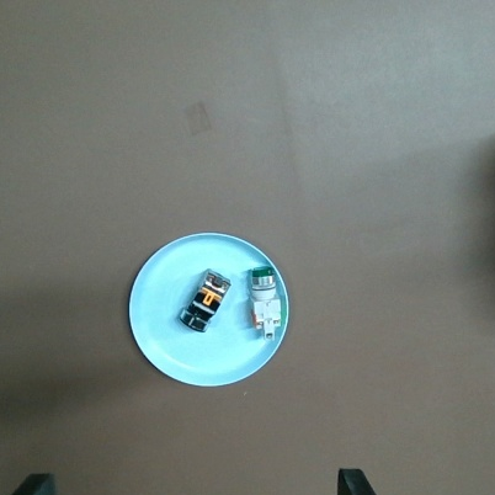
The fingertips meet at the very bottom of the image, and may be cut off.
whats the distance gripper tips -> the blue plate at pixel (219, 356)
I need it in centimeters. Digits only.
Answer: 42.4
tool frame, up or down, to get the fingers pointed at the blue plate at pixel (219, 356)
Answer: down
